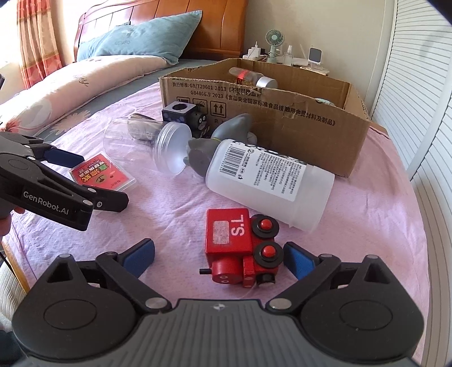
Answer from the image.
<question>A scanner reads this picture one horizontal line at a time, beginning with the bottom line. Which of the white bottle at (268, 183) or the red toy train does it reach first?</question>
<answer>the red toy train</answer>
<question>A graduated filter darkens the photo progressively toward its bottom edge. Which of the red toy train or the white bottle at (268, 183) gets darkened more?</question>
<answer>the red toy train</answer>
